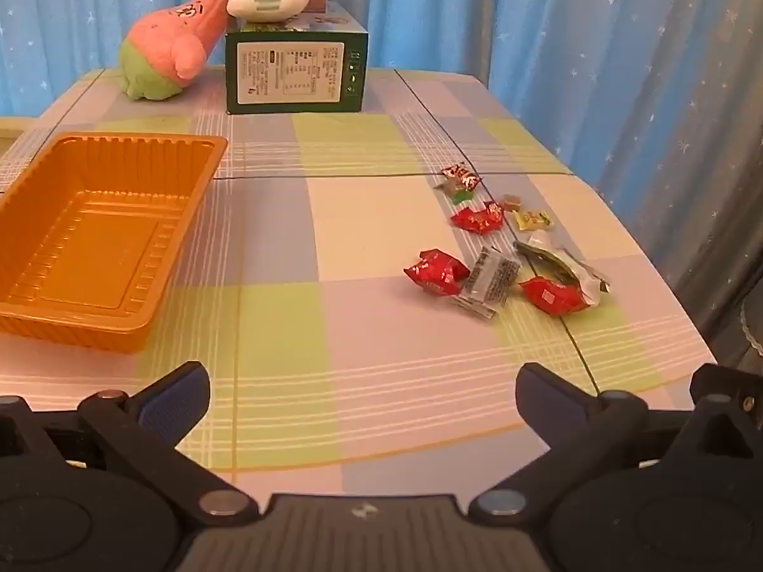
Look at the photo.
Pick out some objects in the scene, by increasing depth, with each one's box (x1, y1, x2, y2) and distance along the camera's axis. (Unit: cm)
red wrapped candy: [404, 249, 470, 296], 40.3 cm
red wrapped candy: [519, 276, 587, 316], 40.3 cm
red wrapped candy: [451, 202, 504, 235], 50.5 cm
green cardboard box: [225, 3, 368, 114], 63.6 cm

